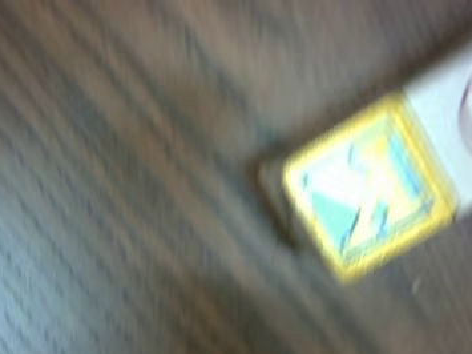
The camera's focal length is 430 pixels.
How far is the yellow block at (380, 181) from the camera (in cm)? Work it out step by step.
True size ≈ 3.1 cm
Edge pixels: (306, 226), (431, 152)
Size in pixels = sqrt((431 - 306)^2 + (226 - 152)^2) = 145 px
Depth = focal length * true size / size in pixels = 430 * 3.1 / 145 = 9.2 cm
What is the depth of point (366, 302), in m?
0.129
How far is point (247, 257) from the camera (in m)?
0.127
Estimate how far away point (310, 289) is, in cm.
12.8
